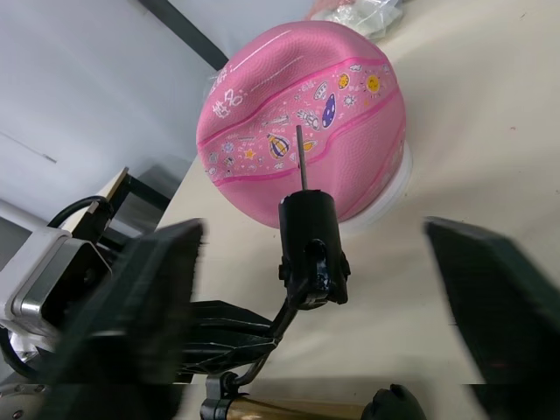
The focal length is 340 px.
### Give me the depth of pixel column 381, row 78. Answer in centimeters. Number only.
21.9

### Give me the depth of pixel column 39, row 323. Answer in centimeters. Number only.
15.1

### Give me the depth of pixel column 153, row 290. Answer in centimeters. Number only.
6.5

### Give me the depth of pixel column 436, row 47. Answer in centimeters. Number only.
35.1

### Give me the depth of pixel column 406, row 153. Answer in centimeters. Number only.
28.0

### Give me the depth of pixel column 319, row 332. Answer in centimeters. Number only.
25.0

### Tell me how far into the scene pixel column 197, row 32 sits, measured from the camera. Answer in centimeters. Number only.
94.5

